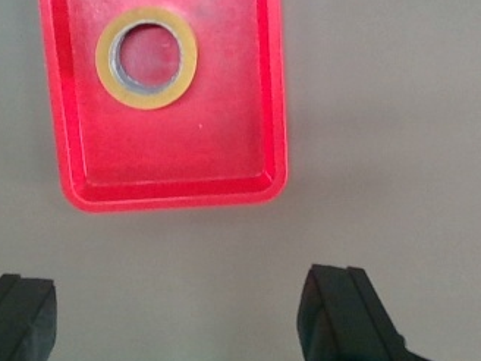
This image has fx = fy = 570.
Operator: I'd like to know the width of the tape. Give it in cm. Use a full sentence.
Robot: The real width of the tape is roughly 11.0 centimetres.
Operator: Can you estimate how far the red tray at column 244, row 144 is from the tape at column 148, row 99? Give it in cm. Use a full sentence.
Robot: The Euclidean distance from the tape to the red tray measures 13.1 centimetres.
